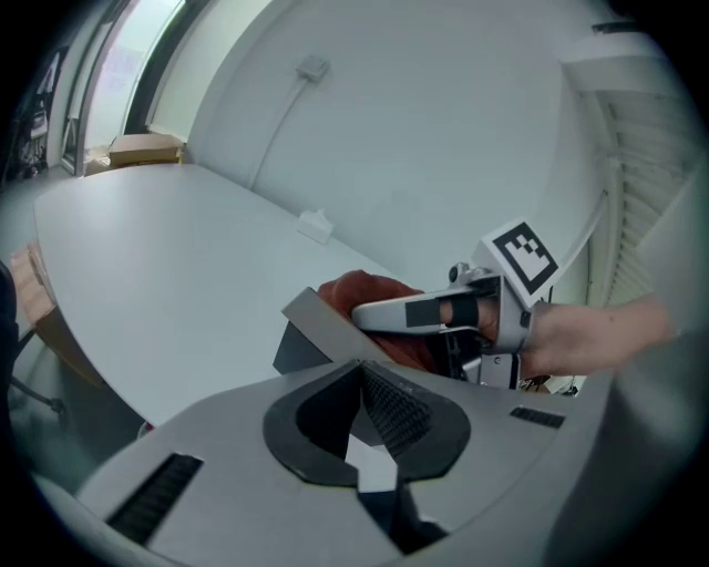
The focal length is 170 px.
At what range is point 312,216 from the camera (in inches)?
17.85

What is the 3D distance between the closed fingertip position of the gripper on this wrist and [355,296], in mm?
60

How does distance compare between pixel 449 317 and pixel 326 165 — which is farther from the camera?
pixel 326 165

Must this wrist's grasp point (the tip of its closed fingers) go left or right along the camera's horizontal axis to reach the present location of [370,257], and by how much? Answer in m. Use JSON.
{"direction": "right", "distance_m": 0.053}

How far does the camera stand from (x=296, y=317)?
0.11 meters

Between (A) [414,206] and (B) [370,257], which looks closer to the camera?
(A) [414,206]

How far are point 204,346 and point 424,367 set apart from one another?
0.23 meters

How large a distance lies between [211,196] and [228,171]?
0.850 ft

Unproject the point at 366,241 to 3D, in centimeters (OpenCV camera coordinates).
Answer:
(4.1, -15.8, 65.2)

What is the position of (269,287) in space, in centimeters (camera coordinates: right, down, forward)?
(-14.1, 1.0, 25.7)

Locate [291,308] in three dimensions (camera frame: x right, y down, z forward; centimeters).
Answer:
(-4.4, 1.9, 11.1)

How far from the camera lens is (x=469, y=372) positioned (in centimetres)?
12.0

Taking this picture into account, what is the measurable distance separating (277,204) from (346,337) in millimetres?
637

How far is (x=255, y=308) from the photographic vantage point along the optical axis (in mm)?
215

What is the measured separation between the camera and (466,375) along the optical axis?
120 mm

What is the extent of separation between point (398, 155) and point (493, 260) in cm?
56.9

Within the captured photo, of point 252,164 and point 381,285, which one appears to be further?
point 252,164

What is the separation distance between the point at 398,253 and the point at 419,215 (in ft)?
0.57

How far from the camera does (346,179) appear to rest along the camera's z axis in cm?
53.3

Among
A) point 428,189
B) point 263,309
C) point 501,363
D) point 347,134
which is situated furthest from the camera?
point 428,189

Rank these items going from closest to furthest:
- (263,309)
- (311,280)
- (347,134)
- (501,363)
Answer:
(501,363) < (263,309) < (311,280) < (347,134)

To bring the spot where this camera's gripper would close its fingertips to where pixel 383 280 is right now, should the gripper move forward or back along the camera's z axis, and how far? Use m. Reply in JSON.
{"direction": "forward", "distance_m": 0.052}

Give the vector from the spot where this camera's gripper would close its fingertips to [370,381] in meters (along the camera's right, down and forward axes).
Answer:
(0.001, 0.008, -0.017)

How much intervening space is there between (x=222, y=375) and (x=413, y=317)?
195 millimetres

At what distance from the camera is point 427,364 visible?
145 millimetres

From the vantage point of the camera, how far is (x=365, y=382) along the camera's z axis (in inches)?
3.84

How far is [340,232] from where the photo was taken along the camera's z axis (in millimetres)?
629
